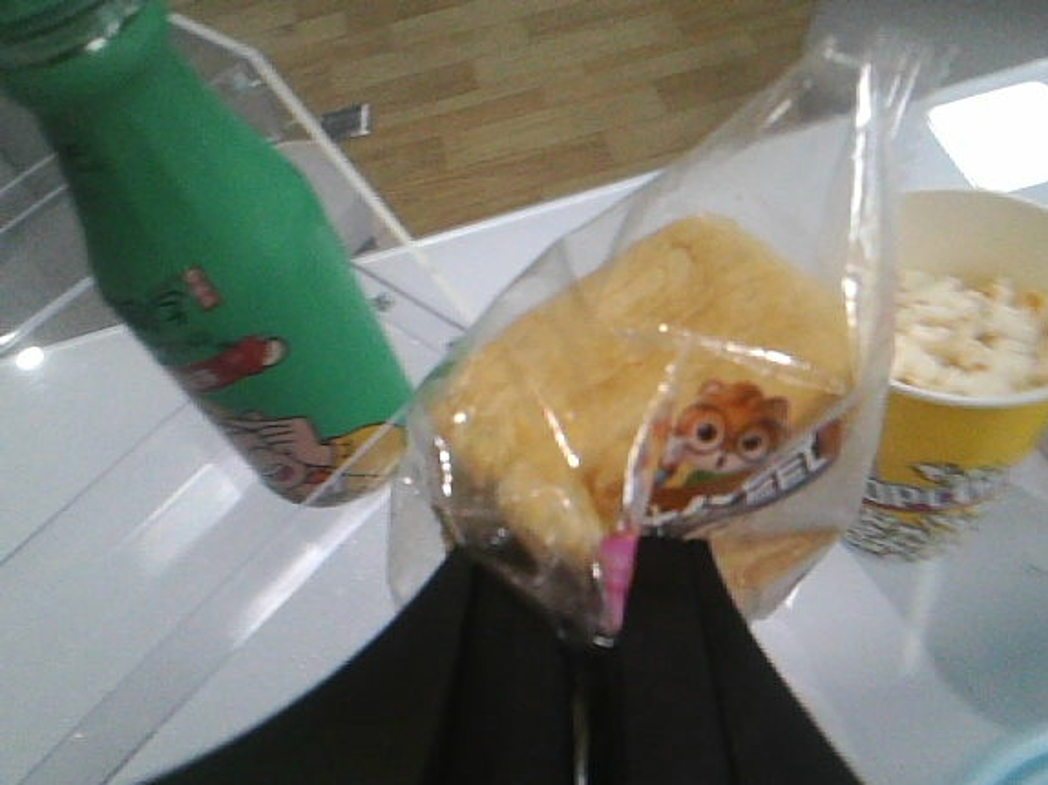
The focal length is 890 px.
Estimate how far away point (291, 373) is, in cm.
26.8
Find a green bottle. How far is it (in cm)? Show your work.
Pixel: (216, 254)
Opposite edges: (111, 305), (287, 163)
Size in the image = √((287 − 111)² + (305 − 163)²) = 226 px
Real size ≈ 6.2 cm
Distance = focal length × real size / size in the image = 890 × 6.2 / 226 = 24.4 cm
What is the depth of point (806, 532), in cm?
13.8
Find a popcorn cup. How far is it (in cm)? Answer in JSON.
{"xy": [946, 451], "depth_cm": 37.4}
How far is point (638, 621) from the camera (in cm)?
9.4
